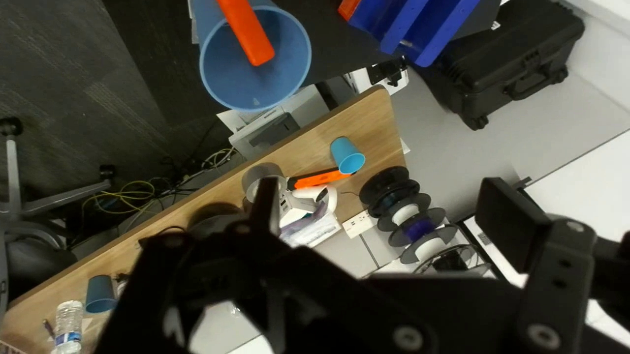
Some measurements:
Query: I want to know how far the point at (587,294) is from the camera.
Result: 0.084 metres.
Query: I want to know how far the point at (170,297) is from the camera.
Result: 0.083 metres.
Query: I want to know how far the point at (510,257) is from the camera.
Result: 0.135 metres.
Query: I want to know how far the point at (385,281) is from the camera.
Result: 0.080 metres.
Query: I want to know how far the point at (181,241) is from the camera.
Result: 0.103 metres.
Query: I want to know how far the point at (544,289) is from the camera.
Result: 0.081 metres.
